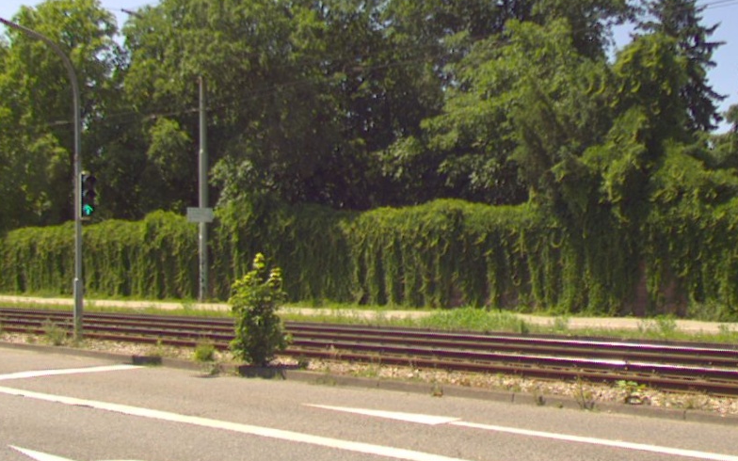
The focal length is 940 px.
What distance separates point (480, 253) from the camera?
26.2m

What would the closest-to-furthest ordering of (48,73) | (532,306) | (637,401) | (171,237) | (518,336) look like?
(637,401) < (518,336) < (532,306) < (171,237) < (48,73)

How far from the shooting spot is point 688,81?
957 inches

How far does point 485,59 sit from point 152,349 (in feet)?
60.4

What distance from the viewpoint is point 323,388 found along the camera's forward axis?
12131 millimetres

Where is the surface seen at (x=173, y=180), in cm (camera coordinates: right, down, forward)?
(-950, -236, 4570)

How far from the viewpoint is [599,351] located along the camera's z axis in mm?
17039

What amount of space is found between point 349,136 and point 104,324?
49.7 feet

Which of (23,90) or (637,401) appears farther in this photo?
(23,90)

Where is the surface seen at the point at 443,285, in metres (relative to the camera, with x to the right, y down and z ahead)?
(2.14, 1.55, 27.00)

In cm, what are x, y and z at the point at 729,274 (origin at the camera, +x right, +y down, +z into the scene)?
(829, 97, 2165)

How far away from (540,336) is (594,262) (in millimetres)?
5801

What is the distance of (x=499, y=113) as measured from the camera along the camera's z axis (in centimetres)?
2951

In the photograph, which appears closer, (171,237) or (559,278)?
(559,278)

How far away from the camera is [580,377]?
12.2 metres

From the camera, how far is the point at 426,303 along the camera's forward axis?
27313mm

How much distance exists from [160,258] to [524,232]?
16.0 meters

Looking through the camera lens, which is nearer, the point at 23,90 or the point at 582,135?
the point at 582,135

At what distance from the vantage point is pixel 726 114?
43.3 m

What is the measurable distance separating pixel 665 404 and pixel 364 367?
5.65 metres

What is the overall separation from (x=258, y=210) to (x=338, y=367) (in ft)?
57.3

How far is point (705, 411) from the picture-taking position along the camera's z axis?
928 centimetres

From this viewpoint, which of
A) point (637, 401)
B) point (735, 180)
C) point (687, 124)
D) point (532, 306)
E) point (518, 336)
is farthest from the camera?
point (532, 306)
